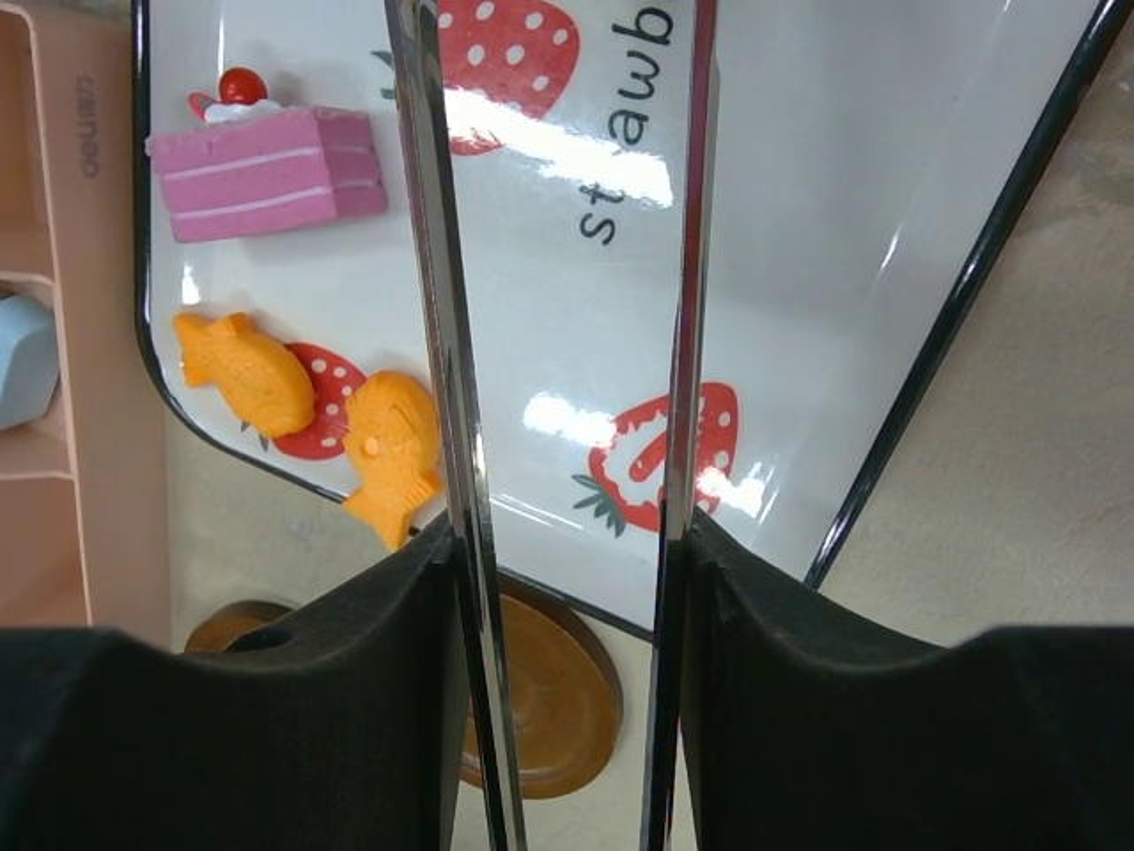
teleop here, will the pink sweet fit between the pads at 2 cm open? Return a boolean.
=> false
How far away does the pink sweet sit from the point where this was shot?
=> 20.6 cm
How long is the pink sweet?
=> 7.0 cm
